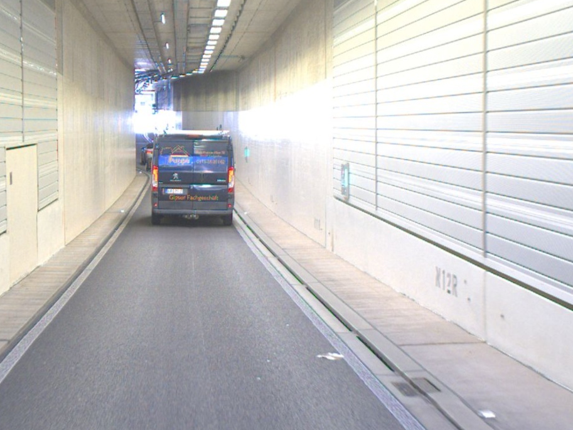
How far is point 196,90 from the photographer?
63.5 m

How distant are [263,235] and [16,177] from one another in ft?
33.1

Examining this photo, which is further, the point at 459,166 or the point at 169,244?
the point at 169,244

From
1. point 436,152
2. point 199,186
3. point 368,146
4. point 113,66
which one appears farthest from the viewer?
point 113,66

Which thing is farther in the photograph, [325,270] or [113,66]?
[113,66]

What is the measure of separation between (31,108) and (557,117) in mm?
8638

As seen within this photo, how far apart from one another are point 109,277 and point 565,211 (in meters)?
8.38

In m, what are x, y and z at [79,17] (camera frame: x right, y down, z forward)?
(-4.38, -3.98, 21.06)

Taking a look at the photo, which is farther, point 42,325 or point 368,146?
point 368,146

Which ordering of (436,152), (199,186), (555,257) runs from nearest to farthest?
1. (555,257)
2. (436,152)
3. (199,186)

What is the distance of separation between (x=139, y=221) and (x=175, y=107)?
46940 millimetres

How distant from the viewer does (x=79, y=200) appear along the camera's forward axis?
20.8m

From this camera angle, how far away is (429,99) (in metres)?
11.2

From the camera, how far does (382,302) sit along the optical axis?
11.9 meters

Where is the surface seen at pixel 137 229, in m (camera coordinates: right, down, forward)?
(-3.50, 0.33, 23.72)

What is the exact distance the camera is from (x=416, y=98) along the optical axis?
39.0ft

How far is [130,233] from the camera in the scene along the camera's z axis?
2270cm

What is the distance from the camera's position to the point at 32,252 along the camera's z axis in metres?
14.3

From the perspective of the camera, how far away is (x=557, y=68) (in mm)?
7577

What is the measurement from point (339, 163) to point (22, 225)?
6102 millimetres

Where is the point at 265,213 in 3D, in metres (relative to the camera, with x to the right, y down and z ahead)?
(-0.61, -0.04, 29.28)

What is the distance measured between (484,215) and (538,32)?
1.97 metres

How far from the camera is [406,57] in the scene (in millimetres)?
12248
